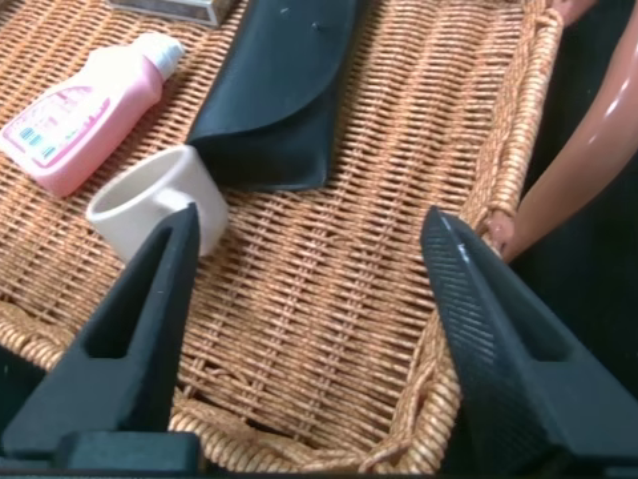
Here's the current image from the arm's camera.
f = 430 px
(1) How about the pink bottle @ [83, 113], does it exceed 2 centimetres across?
1. No
2. Yes
Solution: 2
(2) Depth check: which is nearer the camera, the pink bottle @ [83, 113] or the cream cup @ [154, 200]?
1. the cream cup
2. the pink bottle
Solution: 1
(3) I'm curious how long the pink bottle @ [83, 113] is.
1. 20.9 centimetres
2. 11.4 centimetres
Solution: 2
(4) In this picture, how far from the camera is the curved brown basket handle @ [600, 120]?
1. 24.1 centimetres
2. 37.3 centimetres
3. 15.6 centimetres
4. 10.1 centimetres
Solution: 4
(5) From where this photo was taken, how far away is the black pouch @ [281, 80]?
1. 36.5 centimetres
2. 21.4 centimetres
3. 12.5 centimetres
4. 7.3 centimetres
Solution: 2
